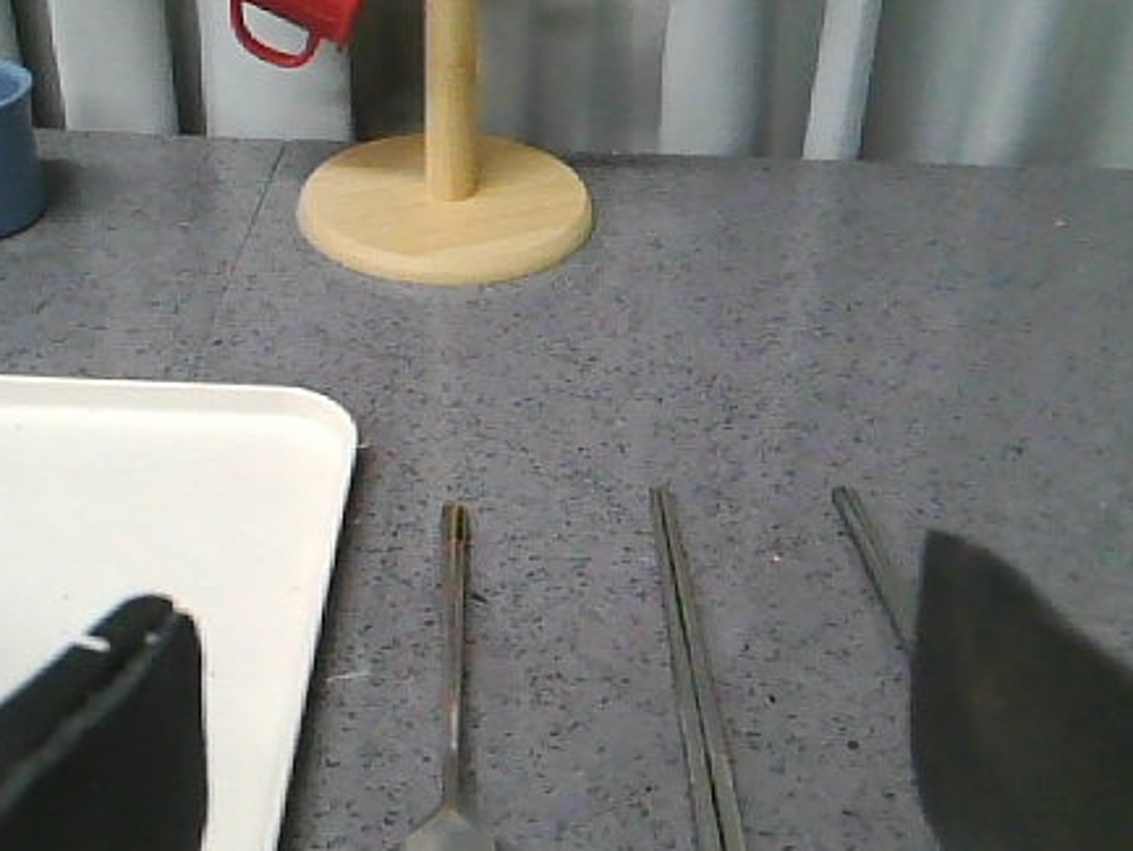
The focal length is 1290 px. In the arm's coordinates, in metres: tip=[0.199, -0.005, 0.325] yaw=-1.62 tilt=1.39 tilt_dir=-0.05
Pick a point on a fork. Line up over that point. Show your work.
Fork: pixel (451, 721)
Spot straight below the gripper: below the picture
Gap right in the picture ~ -0.034 m
Gap up in the picture ~ 0.186 m
Picture right, in the arm's axes = (cos(yaw), sin(yaw)) = (cos(-1.62), sin(-1.62)) = (-0.049, -0.999)
Picture up, in the arm's axes = (-sin(yaw), cos(yaw)) = (0.999, -0.049)
Move = gap right * picture right + gap up * picture up = -0.034 * (-0.049, -0.999) + 0.186 * (0.999, -0.049) = (0.187, 0.025) m
New position = tip + move = (0.199, -0.005) + (0.187, 0.025) = (0.386, 0.020) m
Length of the move = sqrt(0.187**2 + 0.025**2) = 0.189 m
Lined up to begin with (within 0.02 m)? 0.189 >= 0.02, so no
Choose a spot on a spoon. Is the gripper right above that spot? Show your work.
Spoon: pixel (864, 553)
Spot straight below the gripper: below the picture
Gap right in the picture ~ 0.106 m
Gap up in the picture ~ 0.265 m
Picture right, in the arm's axes = (cos(yaw), sin(yaw)) = (cos(-1.62), sin(-1.62)) = (-0.049, -0.999)
Picture up, in the arm's axes = (-sin(yaw), cos(yaw)) = (0.999, -0.049)
Move = gap right * picture right + gap up * picture up = 0.106 * (-0.049, -0.999) + 0.265 * (0.999, -0.049) = (0.260, -0.119) m
New position = tip + move = (0.199, -0.005) + (0.260, -0.119) = (0.459, -0.124) m
Length of the move = sqrt(0.260**2 + (-0.119)**2) = 0.286 m
Lined up (within 0.02 m)? 0.286 >= 0.02, so no
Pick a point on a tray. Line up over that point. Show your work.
Tray: pixel (27, 511)
Spot straight below the gripper: below the picture
Gap right in the picture ~ -0.187 m
Gap up in the picture ~ 0.270 m
Picture right, in the arm's axes = (cos(yaw), sin(yaw)) = (cos(-1.62), sin(-1.62)) = (-0.049, -0.999)
Picture up, in the arm's axes = (-sin(yaw), cos(yaw)) = (0.999, -0.049)
Move = gap right * picture right + gap up * picture up = -0.187 * (-0.049, -0.999) + 0.270 * (0.999, -0.049) = (0.279, 0.174) m
New position = tip + move = (0.199, -0.005) + (0.279, 0.174) = (0.478, 0.169) m
Length of the move = sqrt(0.279**2 + 0.174**2) = 0.329 m
Lined up to begin with (within 0.02 m)? 0.329 >= 0.02, so no
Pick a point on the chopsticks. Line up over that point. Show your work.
Chopsticks: pixel (702, 737)
Spot straight below the gripper: below the picture
Gap right in the picture ~ 0.040 m
Gap up in the picture ~ 0.183 m
Picture right, in the arm's axes = (cos(yaw), sin(yaw)) = (cos(-1.62), sin(-1.62)) = (-0.049, -0.999)
Picture up, in the arm's axes = (-sin(yaw), cos(yaw)) = (0.999, -0.049)
Move = gap right * picture right + gap up * picture up = 0.040 * (-0.049, -0.999) + 0.183 * (0.999, -0.049) = (0.181, -0.049) m
New position = tip + move = (0.199, -0.005) + (0.181, -0.049) = (0.380, -0.054) m
Length of the move = sqrt(0.181**2 + (-0.049)**2) = 0.188 m
Lined up to begin with (within 0.02 m)? 0.188 >= 0.02, so no
